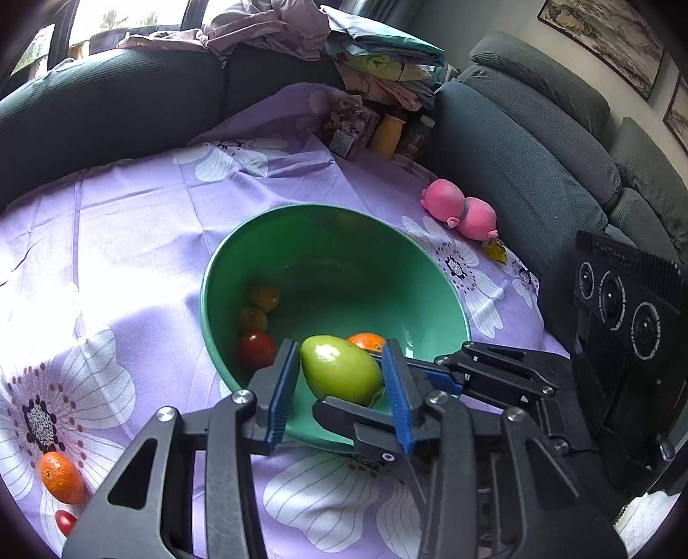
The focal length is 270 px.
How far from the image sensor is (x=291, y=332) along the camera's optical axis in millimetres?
227

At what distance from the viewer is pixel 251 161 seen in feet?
1.19

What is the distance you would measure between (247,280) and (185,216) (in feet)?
0.46

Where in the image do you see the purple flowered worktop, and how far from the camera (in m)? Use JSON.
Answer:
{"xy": [129, 215], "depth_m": 0.233}

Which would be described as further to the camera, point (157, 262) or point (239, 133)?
point (239, 133)

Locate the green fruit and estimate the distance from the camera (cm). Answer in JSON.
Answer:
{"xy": [340, 370], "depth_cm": 10.8}

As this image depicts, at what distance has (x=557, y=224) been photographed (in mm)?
479

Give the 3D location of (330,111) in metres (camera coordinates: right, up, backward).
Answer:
(-0.031, 0.362, -0.476)

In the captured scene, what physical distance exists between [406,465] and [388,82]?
2.383 feet

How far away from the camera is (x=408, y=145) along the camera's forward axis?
61.9cm

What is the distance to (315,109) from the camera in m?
0.47

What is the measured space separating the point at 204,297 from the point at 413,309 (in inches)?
7.46

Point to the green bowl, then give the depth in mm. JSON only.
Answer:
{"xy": [366, 275], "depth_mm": 274}

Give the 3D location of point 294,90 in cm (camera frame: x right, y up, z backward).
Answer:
(-10.0, 37.6, -41.2)

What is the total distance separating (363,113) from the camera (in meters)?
0.45

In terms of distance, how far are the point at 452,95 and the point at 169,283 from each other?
0.87 metres

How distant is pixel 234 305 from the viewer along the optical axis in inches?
7.57

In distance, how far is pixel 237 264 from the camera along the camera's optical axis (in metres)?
0.19

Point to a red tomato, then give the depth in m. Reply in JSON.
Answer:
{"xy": [257, 349], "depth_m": 0.186}

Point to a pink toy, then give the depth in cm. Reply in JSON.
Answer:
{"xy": [460, 211], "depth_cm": 48.5}

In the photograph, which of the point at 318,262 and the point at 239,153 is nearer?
the point at 318,262

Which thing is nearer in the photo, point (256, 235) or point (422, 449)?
point (422, 449)

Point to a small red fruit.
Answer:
[66,521]
